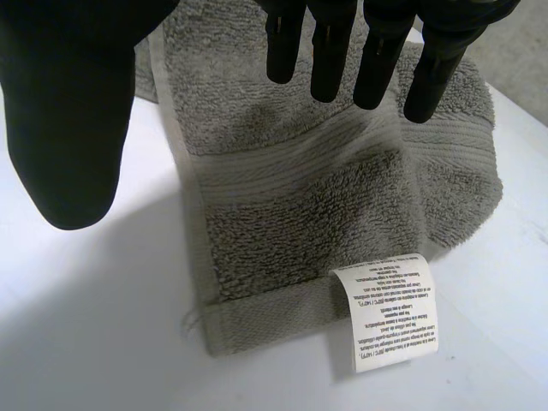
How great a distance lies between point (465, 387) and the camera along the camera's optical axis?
0.911 ft

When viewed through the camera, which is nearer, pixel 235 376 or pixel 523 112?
pixel 235 376

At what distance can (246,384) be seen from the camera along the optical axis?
0.229 meters

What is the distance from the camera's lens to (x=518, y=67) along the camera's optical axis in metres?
0.552

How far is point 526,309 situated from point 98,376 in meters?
0.387

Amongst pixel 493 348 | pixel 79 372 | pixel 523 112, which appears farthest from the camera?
pixel 523 112

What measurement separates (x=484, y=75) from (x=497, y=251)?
1.245 feet

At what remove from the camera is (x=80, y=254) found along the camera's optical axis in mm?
233

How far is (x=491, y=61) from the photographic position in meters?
0.570

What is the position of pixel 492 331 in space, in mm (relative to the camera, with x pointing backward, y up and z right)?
(-312, -121, 207)

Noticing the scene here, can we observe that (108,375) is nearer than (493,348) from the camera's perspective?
Yes

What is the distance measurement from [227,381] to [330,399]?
0.076m

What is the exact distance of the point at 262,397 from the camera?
0.748ft

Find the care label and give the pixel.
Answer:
[390, 312]

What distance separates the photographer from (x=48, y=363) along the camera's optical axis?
0.666 ft

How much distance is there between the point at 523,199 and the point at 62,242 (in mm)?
503

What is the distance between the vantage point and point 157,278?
24.2 cm

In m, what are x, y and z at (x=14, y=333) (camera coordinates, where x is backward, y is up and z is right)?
(-0.205, -0.080, -0.158)
